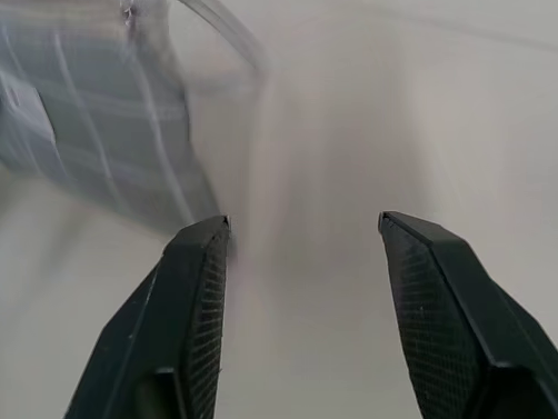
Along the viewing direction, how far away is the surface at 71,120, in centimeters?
22.6
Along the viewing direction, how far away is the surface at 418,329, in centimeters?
7.6
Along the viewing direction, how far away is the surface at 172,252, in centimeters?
7.5
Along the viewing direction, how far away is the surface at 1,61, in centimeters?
22.7
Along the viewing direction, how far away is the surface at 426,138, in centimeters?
25.3
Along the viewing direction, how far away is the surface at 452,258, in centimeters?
7.0
